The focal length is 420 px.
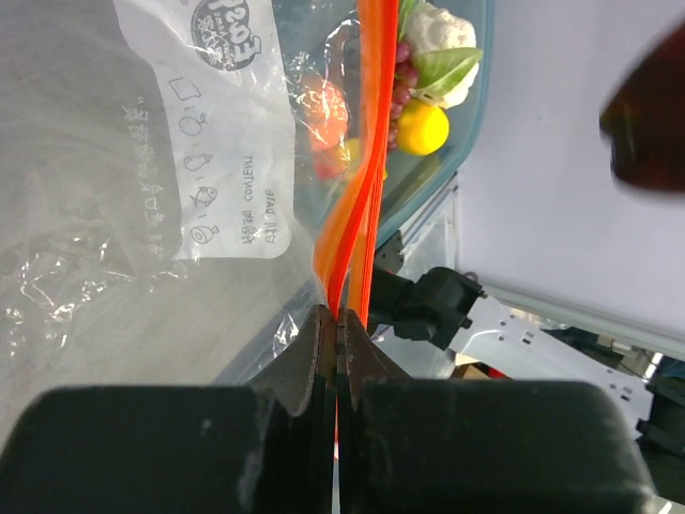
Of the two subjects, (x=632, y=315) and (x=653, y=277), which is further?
(x=632, y=315)

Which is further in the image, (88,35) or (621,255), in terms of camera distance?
(621,255)

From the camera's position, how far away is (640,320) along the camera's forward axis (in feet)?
2.330

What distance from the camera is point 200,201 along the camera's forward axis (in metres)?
0.317

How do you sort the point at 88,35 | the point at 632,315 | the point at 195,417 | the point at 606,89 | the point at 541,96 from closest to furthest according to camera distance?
the point at 195,417, the point at 88,35, the point at 606,89, the point at 541,96, the point at 632,315

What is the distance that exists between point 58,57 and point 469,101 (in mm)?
468

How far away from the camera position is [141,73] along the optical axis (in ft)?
0.870

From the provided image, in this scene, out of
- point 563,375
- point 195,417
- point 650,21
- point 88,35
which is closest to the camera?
point 195,417

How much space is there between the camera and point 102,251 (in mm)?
275

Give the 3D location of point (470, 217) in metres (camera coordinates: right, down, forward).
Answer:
(0.238, -0.078, 0.790)

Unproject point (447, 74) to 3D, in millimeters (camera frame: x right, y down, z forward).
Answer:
(101, -179, 405)

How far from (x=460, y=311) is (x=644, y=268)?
0.394 meters

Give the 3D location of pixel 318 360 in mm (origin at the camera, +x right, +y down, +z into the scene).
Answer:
(-5, 22, 92)

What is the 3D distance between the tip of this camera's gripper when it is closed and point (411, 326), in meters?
0.343

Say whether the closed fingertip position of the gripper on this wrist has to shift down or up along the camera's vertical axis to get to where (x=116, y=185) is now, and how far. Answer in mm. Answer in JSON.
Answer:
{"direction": "up", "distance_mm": 66}

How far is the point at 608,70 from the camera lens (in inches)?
20.33

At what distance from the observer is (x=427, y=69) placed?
0.411m

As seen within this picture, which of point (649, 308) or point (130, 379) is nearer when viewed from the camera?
point (130, 379)

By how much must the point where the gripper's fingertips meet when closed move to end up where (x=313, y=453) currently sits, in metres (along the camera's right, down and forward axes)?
(-0.001, 0.008, -0.094)

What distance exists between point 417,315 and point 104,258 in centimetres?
32.1

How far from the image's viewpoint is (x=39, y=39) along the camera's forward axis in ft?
0.721

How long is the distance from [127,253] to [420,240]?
0.479 m

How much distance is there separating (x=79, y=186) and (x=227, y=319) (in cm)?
17.3

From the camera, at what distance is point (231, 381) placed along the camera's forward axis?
1.353 ft

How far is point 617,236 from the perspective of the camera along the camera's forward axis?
25.40 inches

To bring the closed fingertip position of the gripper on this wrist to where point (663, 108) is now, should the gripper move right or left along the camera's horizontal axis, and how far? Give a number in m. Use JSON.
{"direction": "right", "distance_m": 0.128}

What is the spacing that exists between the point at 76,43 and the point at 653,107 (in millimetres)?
288
